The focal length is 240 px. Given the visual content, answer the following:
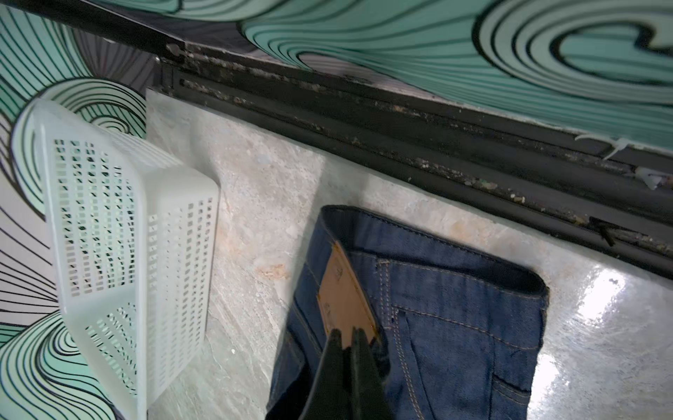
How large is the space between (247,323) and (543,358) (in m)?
0.32

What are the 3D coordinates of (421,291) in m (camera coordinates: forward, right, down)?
(0.194, 0.066, 0.064)

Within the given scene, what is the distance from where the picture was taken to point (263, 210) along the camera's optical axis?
0.28 meters

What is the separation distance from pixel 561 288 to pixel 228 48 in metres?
0.40

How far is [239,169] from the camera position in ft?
0.95

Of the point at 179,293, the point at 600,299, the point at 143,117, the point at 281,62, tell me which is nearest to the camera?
the point at 600,299

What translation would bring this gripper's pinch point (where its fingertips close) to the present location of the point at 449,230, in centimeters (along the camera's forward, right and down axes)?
(9.4, 8.6, -3.4)

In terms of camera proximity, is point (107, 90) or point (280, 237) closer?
point (280, 237)

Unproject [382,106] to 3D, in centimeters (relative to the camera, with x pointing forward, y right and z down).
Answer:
(23.0, 4.0, -9.2)

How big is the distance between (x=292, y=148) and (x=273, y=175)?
0.04 meters

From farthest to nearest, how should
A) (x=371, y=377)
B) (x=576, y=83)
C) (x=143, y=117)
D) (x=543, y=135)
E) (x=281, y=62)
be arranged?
(x=143, y=117) > (x=281, y=62) > (x=543, y=135) > (x=576, y=83) > (x=371, y=377)

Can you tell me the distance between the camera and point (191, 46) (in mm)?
332

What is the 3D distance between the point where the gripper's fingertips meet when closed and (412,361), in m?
0.14

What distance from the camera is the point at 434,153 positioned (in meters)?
0.21

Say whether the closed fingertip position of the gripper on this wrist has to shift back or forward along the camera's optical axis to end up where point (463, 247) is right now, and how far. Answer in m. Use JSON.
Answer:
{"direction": "forward", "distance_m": 0.089}

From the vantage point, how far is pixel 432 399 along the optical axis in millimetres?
195

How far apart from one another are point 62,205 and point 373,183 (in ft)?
1.50

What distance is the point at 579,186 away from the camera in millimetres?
175

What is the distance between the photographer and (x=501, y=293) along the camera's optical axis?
0.17 m

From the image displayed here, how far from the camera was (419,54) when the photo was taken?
0.14 meters

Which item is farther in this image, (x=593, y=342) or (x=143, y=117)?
(x=143, y=117)

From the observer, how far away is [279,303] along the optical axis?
291 mm

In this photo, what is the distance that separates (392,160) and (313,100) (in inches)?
4.43

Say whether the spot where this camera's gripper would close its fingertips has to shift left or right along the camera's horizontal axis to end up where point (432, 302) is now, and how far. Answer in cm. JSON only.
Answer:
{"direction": "right", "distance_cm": 7.3}

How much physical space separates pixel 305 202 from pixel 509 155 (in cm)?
18.7

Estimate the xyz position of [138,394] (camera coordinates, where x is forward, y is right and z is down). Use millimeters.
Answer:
(285, -244, 210)

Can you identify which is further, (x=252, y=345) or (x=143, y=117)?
(x=143, y=117)
